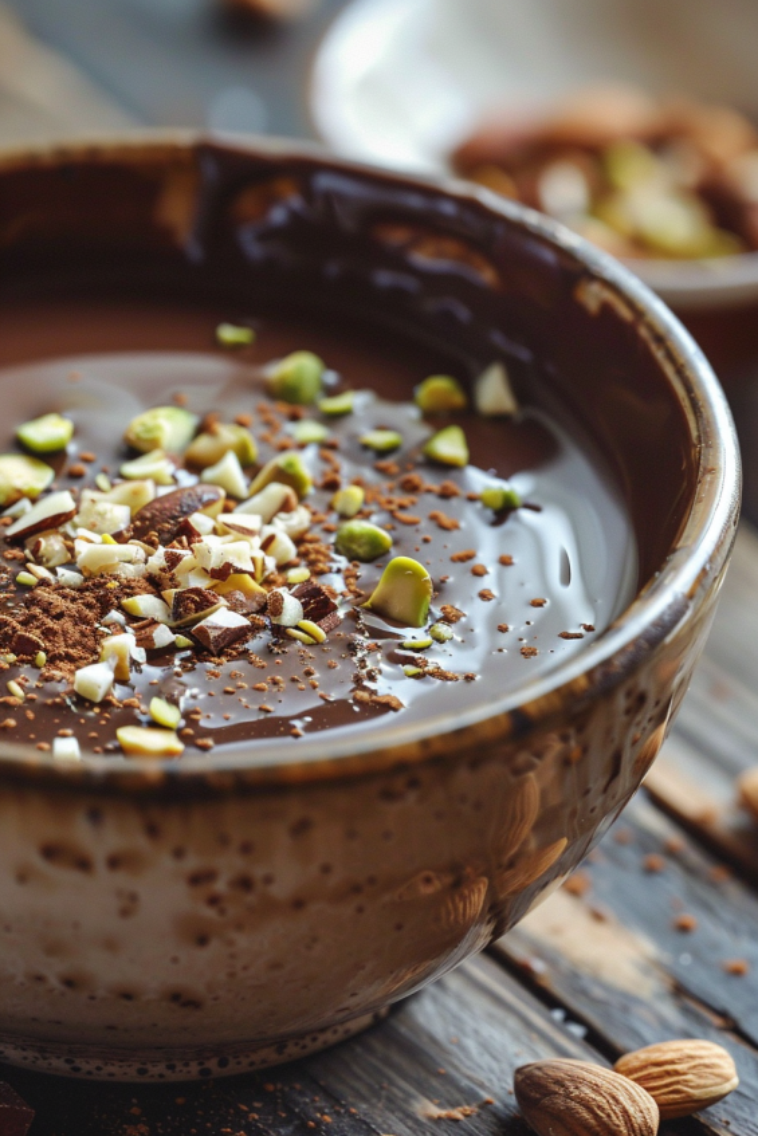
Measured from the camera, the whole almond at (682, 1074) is 32 centimeters away.
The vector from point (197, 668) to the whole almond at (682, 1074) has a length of 10 centimeters.
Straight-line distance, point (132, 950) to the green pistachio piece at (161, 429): 12 centimeters.
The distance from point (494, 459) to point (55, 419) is 8 centimeters.
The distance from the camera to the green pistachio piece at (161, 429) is 36 centimeters.
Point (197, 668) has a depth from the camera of 31 centimeters.
